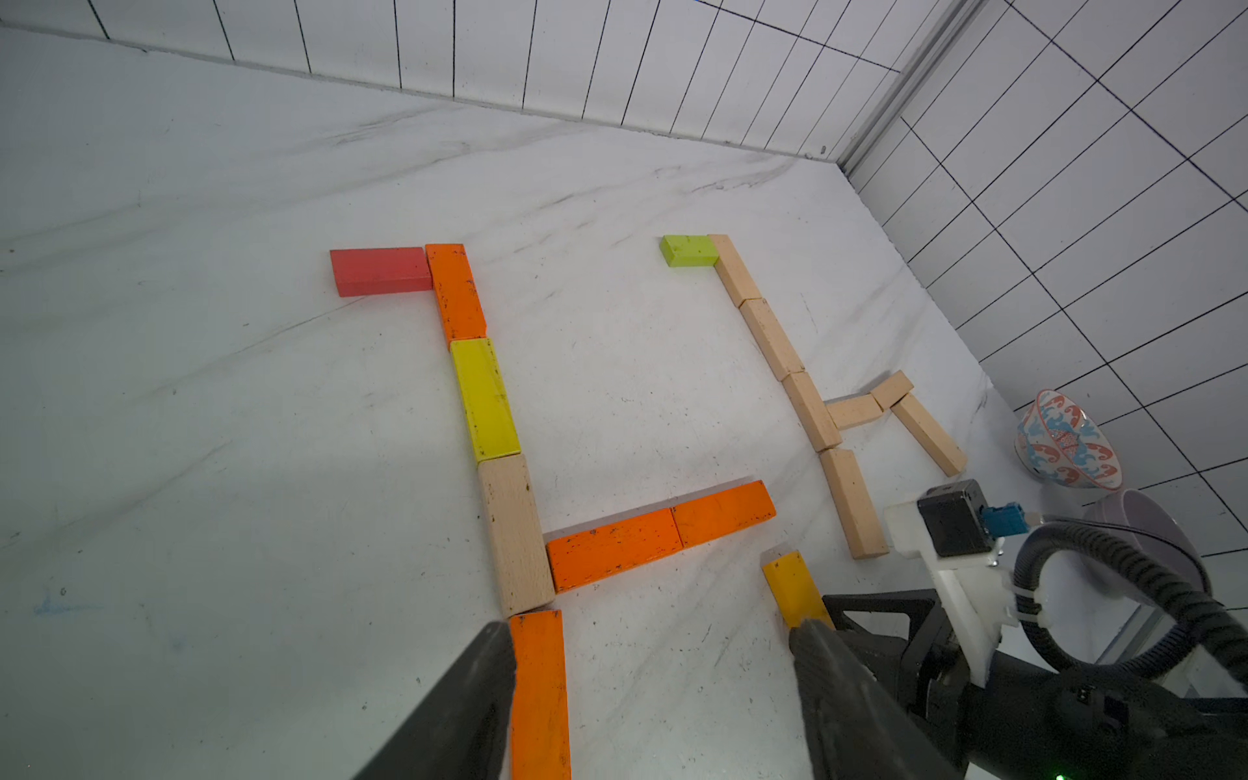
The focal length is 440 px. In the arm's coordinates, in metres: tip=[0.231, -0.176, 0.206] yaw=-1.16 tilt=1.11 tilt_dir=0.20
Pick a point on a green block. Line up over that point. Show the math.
Green block: pixel (686, 250)
Where the gripper would land: (510, 682)
Error right in the picture ≈ 0.116 m
Error up in the picture ≈ 0.363 m
Picture right, in the arm's axes = (cos(yaw), sin(yaw)) = (cos(-1.16), sin(-1.16)) = (0.399, -0.917)
Picture up, in the arm's axes = (-sin(yaw), cos(yaw)) = (0.917, 0.399)
Move = error right * picture right + error up * picture up = 0.116 * (0.399, -0.917) + 0.363 * (0.917, 0.399) = (0.379, 0.038) m
Goal = tip + move = (0.231, -0.176) + (0.379, 0.038) = (0.610, -0.138) m
Length of the move = sqrt(0.379^2 + 0.038^2) = 0.381 m
Lined up already (within 0.02 m)? 0.381 >= 0.02, so no
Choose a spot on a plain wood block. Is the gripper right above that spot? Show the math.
Plain wood block: pixel (522, 570)
Where the gripper would land: (510, 682)
Error right in the picture ≈ -0.005 m (as if seen from straight overhead; perspective puts the point's pixel right of the landing spot)
Error up in the picture ≈ 0.052 m
Picture right, in the arm's axes = (cos(yaw), sin(yaw)) = (cos(-1.16), sin(-1.16)) = (0.399, -0.917)
Picture up, in the arm's axes = (-sin(yaw), cos(yaw)) = (0.917, 0.399)
Move = error right * picture right + error up * picture up = -0.005 * (0.399, -0.917) + 0.052 * (0.917, 0.399) = (0.046, 0.025) m
Goal = tip + move = (0.231, -0.176) + (0.046, 0.025) = (0.277, -0.151) m
Length of the move = sqrt(0.046^2 + 0.025^2) = 0.052 m
Lined up (within 0.02 m)? 0.052 >= 0.02, so no
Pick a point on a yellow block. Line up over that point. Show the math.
Yellow block: pixel (491, 429)
Where the gripper would land: (510, 682)
Error right in the picture ≈ -0.038 m
Error up in the picture ≈ 0.131 m
Picture right, in the arm's axes = (cos(yaw), sin(yaw)) = (cos(-1.16), sin(-1.16)) = (0.399, -0.917)
Picture up, in the arm's axes = (-sin(yaw), cos(yaw)) = (0.917, 0.399)
Move = error right * picture right + error up * picture up = -0.038 * (0.399, -0.917) + 0.131 * (0.917, 0.399) = (0.105, 0.087) m
Goal = tip + move = (0.231, -0.176) + (0.105, 0.087) = (0.336, -0.089) m
Length of the move = sqrt(0.105^2 + 0.087^2) = 0.136 m
Lined up already (within 0.02 m)? 0.136 >= 0.02, so no
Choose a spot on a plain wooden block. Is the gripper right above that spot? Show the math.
Plain wooden block: pixel (864, 534)
Where the gripper would land: (510, 682)
Error right in the picture ≈ 0.271 m
Error up in the picture ≈ 0.103 m
Picture right, in the arm's axes = (cos(yaw), sin(yaw)) = (cos(-1.16), sin(-1.16)) = (0.399, -0.917)
Picture up, in the arm's axes = (-sin(yaw), cos(yaw)) = (0.917, 0.399)
Move = error right * picture right + error up * picture up = 0.271 * (0.399, -0.917) + 0.103 * (0.917, 0.399) = (0.203, -0.207) m
Goal = tip + move = (0.231, -0.176) + (0.203, -0.207) = (0.434, -0.383) m
Length of the move = sqrt(0.203^2 + (-0.207)^2) = 0.290 m
Lined up (within 0.02 m)? 0.290 >= 0.02, so no
